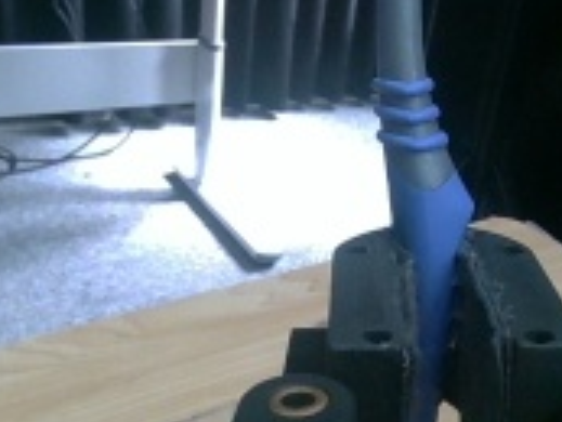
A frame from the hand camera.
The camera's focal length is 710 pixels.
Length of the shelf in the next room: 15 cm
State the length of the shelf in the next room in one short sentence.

The shelf in the next room is 15 cm long.

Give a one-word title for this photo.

Grasp

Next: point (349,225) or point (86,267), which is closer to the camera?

point (86,267)

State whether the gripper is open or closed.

Closed on an object

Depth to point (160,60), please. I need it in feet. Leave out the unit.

5.5

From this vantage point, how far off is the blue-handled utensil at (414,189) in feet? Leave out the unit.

0.3

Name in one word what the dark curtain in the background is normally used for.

Covering

